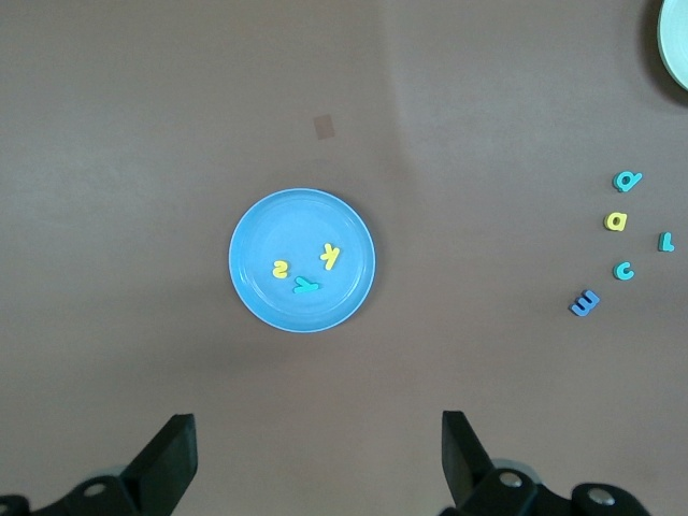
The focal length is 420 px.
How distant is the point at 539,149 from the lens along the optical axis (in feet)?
1.829

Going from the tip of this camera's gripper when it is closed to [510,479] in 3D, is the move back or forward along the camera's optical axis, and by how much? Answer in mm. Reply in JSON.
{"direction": "back", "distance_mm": 62}

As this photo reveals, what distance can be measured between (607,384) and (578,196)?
0.928 feet

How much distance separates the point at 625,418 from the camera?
0.619m

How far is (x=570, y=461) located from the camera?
63.1 cm

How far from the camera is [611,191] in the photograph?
56.5 centimetres

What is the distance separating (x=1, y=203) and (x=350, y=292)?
50.3 centimetres

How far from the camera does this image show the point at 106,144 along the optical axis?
56.1 cm

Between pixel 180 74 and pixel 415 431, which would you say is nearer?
pixel 180 74

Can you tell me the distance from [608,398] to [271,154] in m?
0.605

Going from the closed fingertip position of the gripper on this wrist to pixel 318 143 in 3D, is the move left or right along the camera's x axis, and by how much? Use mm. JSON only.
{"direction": "left", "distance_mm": 28}

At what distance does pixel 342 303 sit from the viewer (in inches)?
22.88

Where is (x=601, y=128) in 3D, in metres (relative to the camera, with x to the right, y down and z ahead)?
(0.340, -0.180, 0.552)

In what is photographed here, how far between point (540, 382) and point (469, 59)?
464 mm

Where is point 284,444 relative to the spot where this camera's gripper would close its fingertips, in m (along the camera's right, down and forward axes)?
(-0.086, 0.214, 0.467)

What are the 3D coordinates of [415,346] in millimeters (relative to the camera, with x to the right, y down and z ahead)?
(99, 122, 604)

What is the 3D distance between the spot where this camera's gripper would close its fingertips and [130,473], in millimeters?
70

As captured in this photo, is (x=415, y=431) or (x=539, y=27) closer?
(x=539, y=27)

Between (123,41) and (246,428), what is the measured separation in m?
0.565

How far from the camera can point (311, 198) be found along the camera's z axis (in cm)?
56.0

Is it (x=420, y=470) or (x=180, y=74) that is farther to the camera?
(x=420, y=470)

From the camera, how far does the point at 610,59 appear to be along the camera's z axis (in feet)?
1.763

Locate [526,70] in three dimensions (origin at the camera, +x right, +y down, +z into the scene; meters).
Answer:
(0.234, -0.252, 0.541)

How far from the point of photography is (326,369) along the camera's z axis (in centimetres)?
61.1

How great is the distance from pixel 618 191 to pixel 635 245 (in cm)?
8.1
